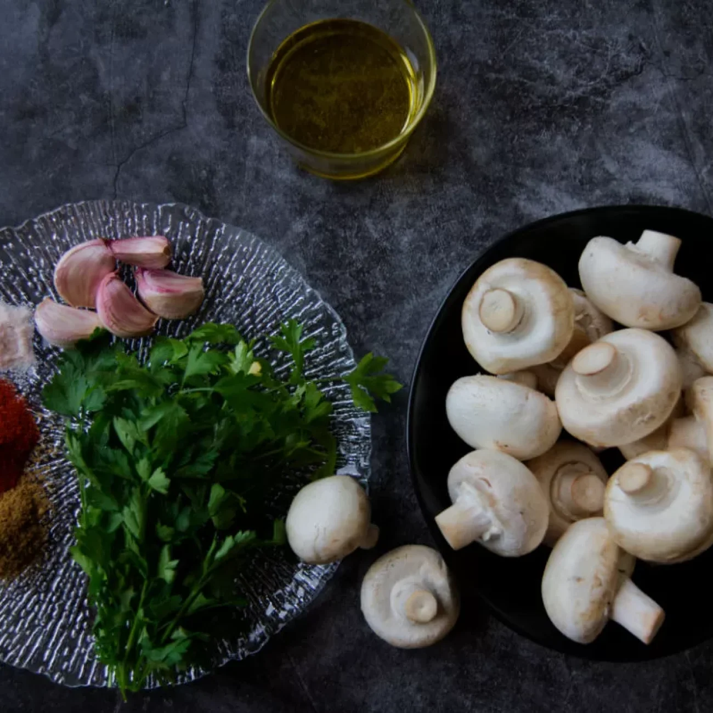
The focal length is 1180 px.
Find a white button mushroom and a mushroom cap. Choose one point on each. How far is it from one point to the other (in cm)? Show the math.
White button mushroom: pixel (594, 586), depth ≈ 46.6 cm
Mushroom cap: pixel (619, 388), depth ≈ 46.7 cm
Gap across the image ≈ 7.9 cm
Depth gap = 46.7 − 46.6 = 0.1 cm
Distance = √(gap across the image² + depth gap²) = √(7.9² + 0.1²) = 7.9 cm
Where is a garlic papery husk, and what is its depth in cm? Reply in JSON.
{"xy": [169, 292], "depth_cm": 53.9}
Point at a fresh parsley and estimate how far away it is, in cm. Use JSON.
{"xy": [185, 477], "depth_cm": 48.8}
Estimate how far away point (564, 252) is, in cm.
50.8
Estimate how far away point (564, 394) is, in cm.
47.9
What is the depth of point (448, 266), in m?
0.56
